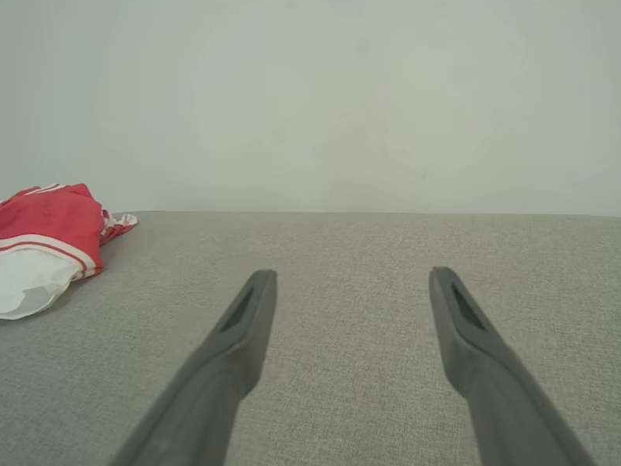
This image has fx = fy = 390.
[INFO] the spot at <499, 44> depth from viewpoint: 46.9 centimeters
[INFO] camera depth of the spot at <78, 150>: 84.8 centimeters
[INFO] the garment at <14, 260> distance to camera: 41.7 centimeters
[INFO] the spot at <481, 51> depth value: 48.1 centimeters
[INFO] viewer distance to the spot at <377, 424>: 19.2 centimeters
